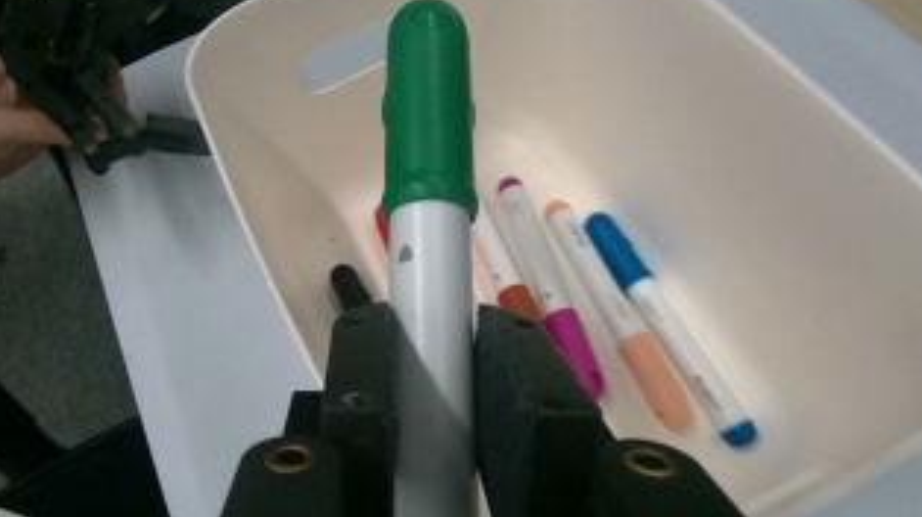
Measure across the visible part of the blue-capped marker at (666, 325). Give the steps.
True size ≈ 13.2 cm
Edge pixels: (592, 215), (746, 444)
Size in pixels = √((746 - 592)² + (444 - 215)²) = 276 px
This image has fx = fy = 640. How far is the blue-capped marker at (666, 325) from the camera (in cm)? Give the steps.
Distance from the camera = focal length × true size / size in pixels = 640 × 13.2 / 276 = 30.6 cm
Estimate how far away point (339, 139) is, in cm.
34.2
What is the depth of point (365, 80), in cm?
32.0
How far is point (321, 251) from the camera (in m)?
0.363
